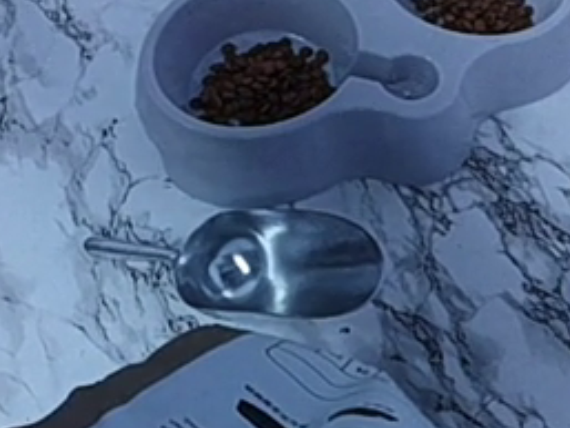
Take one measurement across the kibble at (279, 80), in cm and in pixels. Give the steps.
Physical size ~ 7.8 cm
Edges: (203, 87), (327, 77)
Size in pixels = sqrt((327 - 203)**2 + (87 - 77)**2) = 124 px
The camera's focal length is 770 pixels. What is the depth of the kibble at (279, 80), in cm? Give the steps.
Distance = focal length * physical size / size in pixels = 770 * 7.8 / 124 = 48.4 cm
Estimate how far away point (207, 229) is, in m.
0.407
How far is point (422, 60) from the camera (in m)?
0.428
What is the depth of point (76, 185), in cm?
44.8
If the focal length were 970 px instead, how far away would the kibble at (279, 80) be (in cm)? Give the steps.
Distance = focal length * physical size / size in pixels = 970 * 7.8 / 124 = 61.0 cm
